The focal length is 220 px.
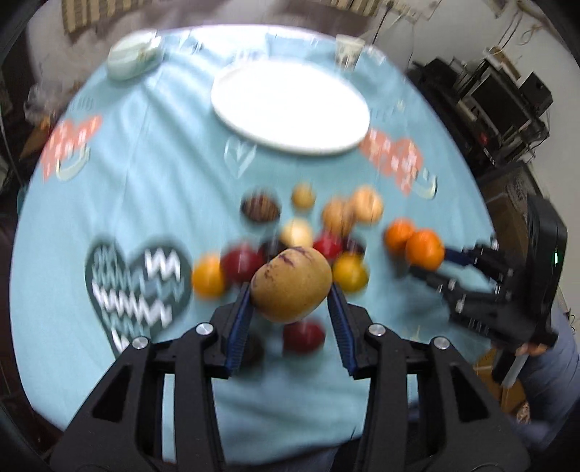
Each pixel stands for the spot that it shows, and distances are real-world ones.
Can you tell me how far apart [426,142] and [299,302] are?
467 mm

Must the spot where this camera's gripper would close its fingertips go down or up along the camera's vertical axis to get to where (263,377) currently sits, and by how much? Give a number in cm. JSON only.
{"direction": "down", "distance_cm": 10.8}

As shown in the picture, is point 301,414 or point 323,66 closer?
point 301,414

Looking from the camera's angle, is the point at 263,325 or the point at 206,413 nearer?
the point at 206,413

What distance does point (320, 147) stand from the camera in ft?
0.88

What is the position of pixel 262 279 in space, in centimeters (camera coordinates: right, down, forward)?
(-1.3, 2.3, 10.2)

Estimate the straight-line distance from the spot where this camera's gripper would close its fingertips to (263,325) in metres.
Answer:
0.10

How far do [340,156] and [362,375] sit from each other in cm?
30.0

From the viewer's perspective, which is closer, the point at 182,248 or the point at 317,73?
the point at 182,248

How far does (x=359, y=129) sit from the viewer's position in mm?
319

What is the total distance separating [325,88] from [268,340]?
0.43 meters

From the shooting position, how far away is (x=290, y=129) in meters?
0.30

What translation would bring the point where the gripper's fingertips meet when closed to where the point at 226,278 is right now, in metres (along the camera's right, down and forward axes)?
(-0.055, 0.007, 0.056)

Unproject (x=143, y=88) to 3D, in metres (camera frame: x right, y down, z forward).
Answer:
(-0.277, -0.268, 0.288)

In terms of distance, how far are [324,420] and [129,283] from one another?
252 mm

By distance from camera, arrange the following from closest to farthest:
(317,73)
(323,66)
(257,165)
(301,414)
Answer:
(301,414), (257,165), (317,73), (323,66)

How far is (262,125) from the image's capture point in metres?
0.30

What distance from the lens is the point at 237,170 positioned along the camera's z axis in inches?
10.42

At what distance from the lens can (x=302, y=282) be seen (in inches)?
3.87

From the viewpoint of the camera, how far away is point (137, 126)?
25.6cm

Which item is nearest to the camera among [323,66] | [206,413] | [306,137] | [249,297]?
[206,413]

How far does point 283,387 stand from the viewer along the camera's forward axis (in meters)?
0.18

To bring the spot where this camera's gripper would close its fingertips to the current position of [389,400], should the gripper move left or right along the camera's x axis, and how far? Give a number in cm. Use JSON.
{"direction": "right", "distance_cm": 2.5}

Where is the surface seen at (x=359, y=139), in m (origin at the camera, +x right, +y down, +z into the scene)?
(0.100, -0.131, 0.292)

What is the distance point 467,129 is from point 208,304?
1.22 m

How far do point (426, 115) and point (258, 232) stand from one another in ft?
1.68

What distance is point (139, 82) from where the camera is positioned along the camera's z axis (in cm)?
29.4
